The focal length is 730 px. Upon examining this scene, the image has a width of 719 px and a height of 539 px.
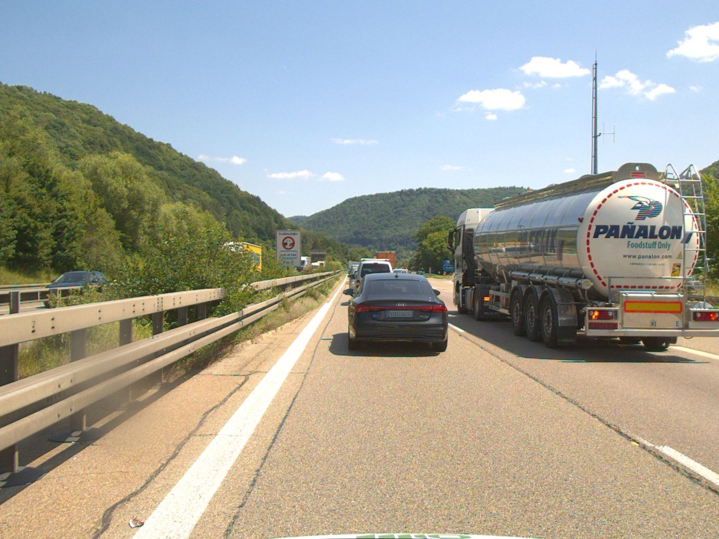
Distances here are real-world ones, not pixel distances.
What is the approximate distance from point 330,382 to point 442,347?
12.4ft

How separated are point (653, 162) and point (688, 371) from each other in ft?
11.8

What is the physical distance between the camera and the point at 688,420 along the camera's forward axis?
757 cm

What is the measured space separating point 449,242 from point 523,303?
9.77 metres

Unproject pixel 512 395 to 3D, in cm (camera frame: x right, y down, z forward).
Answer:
(189, 148, 892)

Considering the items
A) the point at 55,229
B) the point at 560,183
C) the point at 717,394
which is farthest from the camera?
the point at 55,229

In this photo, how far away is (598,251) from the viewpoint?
12497mm

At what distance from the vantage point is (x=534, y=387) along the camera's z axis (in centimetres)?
954

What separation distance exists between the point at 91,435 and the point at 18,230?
5209 centimetres

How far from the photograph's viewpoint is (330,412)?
7902 mm

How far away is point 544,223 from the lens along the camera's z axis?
15743 mm

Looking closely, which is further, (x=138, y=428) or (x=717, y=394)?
(x=717, y=394)

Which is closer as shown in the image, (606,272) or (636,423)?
(636,423)

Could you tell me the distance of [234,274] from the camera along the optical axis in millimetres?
13098

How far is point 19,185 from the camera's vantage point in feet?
182

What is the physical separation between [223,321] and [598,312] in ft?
20.0

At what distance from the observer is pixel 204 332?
9778mm

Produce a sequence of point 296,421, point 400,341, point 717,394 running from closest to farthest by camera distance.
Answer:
point 296,421 < point 717,394 < point 400,341

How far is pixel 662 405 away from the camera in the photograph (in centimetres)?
836

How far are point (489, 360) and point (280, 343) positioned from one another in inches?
184

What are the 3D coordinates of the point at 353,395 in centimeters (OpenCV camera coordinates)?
(-7, 148, 892)

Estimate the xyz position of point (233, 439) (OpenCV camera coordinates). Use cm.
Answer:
(-115, 148, 664)

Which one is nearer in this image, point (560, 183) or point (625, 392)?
point (625, 392)
